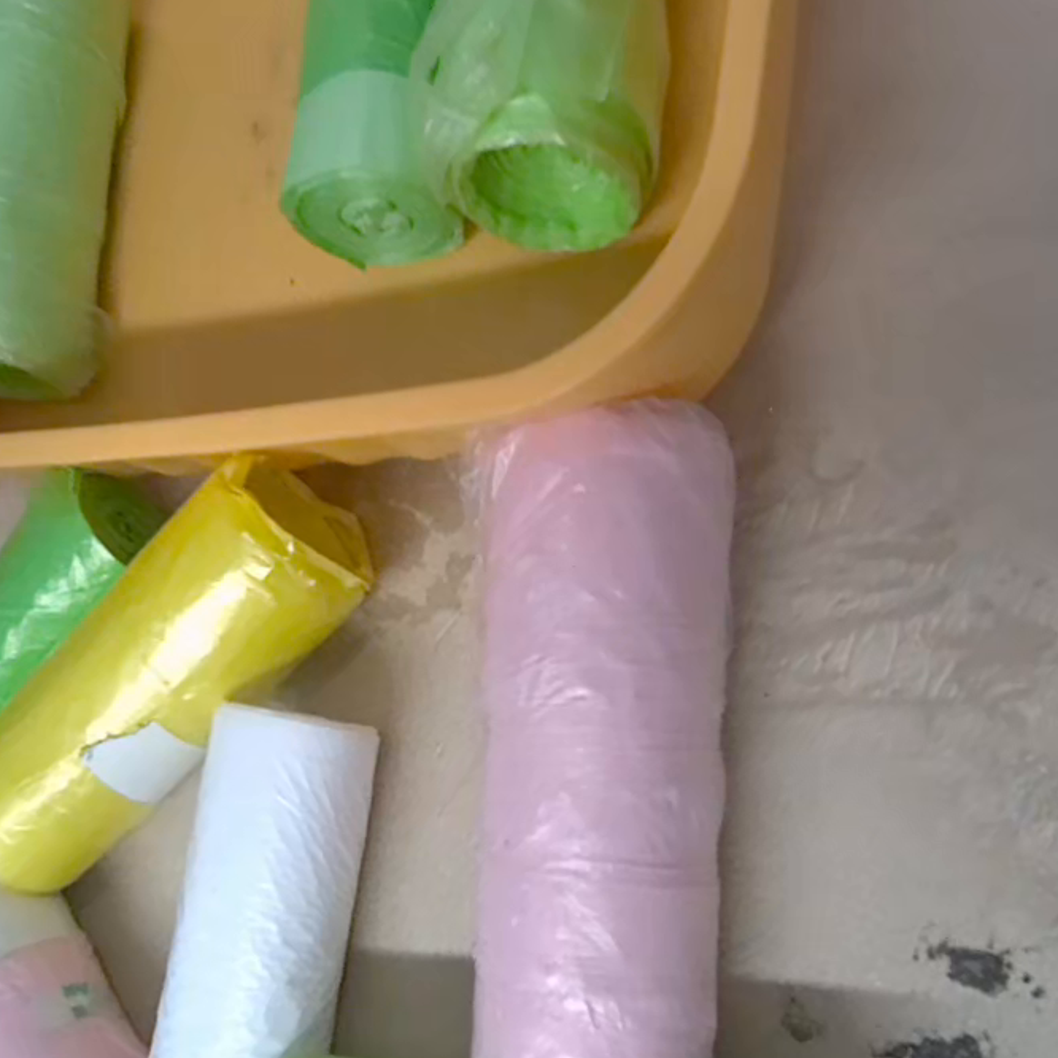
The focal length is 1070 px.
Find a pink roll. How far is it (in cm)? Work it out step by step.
Position in the image: (615, 485)
Edge pixels: (485, 752), (721, 755)
Apparent span = √((721 - 485)² + (755 - 752)²) = 236 px
Physical span ≈ 5.0 cm
Depth = focal length · physical span / apparent span = 1070 · 5.0 / 236 = 22.7 cm
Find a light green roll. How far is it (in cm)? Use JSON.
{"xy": [542, 48], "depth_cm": 23.4}
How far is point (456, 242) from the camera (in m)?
0.30
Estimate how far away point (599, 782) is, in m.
0.22
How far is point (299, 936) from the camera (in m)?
0.26
